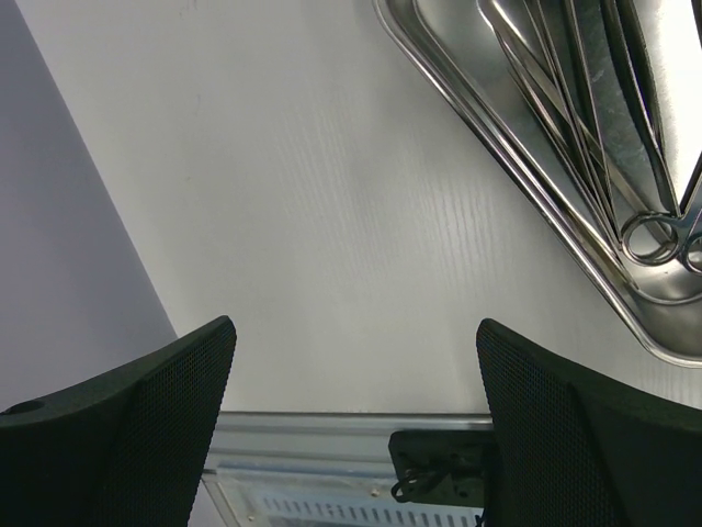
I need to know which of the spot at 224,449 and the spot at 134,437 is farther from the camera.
I think the spot at 224,449.
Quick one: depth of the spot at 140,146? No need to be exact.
Depth: 280 millimetres.
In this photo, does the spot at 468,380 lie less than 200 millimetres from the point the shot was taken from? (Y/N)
N
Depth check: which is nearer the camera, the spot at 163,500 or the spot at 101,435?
The spot at 101,435 is in front.
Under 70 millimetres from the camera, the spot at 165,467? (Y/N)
N
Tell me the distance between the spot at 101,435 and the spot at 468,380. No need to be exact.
It comes to 251 millimetres.
